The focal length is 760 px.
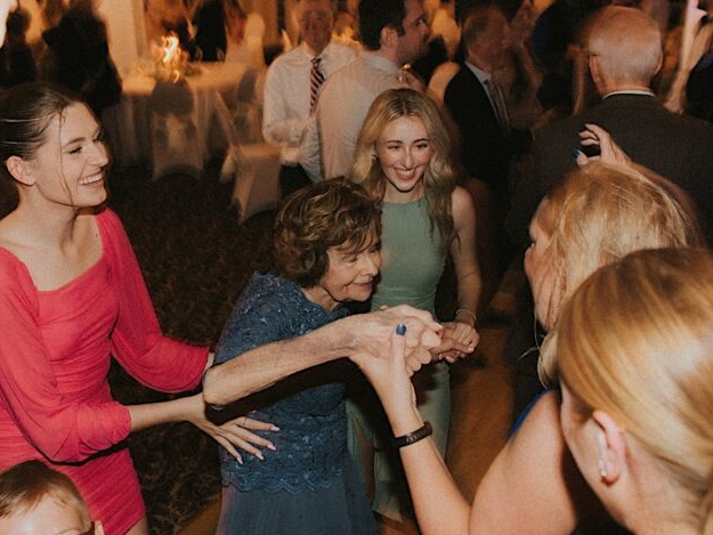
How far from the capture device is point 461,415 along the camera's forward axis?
11.3 ft

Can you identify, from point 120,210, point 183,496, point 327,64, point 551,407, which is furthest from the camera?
point 120,210

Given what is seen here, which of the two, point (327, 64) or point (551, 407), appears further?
point (327, 64)

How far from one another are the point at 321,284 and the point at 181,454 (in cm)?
182

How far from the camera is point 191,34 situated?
306 inches

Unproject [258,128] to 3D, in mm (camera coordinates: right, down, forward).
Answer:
(-894, -1266, 6815)

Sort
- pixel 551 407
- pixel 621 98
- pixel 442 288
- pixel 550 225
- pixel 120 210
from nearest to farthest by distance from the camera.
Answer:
pixel 551 407 < pixel 550 225 < pixel 621 98 < pixel 442 288 < pixel 120 210

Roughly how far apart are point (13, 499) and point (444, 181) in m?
1.65

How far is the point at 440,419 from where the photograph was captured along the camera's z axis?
2626 millimetres

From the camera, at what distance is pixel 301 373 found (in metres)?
1.62

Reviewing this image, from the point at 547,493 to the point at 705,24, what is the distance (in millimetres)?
4111

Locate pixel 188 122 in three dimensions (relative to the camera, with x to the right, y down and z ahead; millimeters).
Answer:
(-1514, -1307, 6728)

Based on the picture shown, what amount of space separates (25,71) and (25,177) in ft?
17.0

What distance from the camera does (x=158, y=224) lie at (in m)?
5.73

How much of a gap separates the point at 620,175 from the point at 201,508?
215cm

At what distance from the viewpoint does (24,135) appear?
1.55 meters

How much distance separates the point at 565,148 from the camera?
2451 mm

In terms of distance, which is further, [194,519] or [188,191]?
[188,191]

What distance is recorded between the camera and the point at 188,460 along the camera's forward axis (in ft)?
10.4

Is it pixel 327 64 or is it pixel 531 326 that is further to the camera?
pixel 327 64

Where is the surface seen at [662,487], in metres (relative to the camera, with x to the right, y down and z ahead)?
(0.32, 0.23, 0.83)

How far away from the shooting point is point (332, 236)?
1628 millimetres

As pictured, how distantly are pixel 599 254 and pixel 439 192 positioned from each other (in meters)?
1.23
